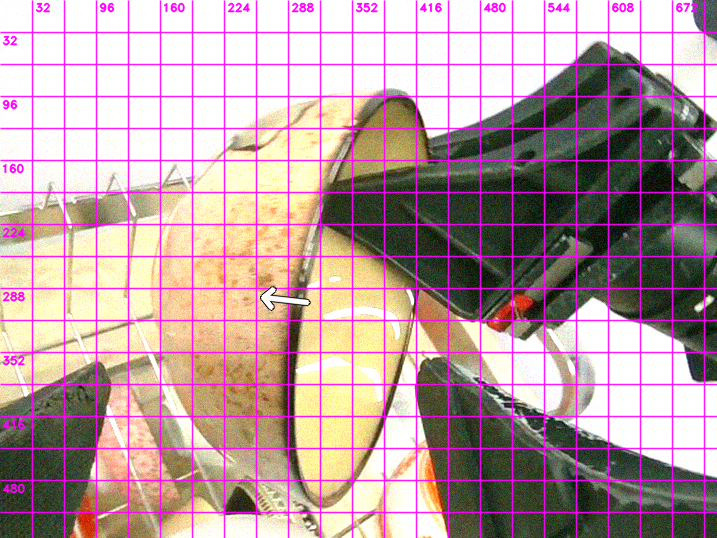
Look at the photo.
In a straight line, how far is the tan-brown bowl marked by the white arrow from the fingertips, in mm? 35
